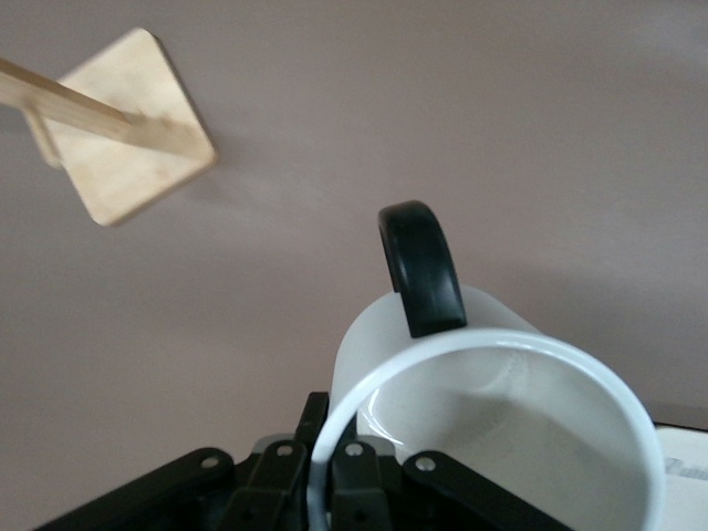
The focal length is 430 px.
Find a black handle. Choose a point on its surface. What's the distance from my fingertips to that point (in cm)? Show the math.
Where the fingertips would meet: at (330, 432), depth ≈ 16.4 cm
Black handle: at (420, 267), depth ≈ 11.4 cm
Forward = object depth - fingertip depth = 11.4 - 16.4 = -5.0 cm
Right of the fingertips ≈ 2.7 cm
Down from the fingertips ≈ -6.3 cm
Distance = √(forward² + right² + down²) = √((-5.0)² + 2.7² + (-6.3)²) = 8.5 cm
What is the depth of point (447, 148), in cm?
43.6
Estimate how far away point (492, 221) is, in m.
0.436
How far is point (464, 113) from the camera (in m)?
0.431
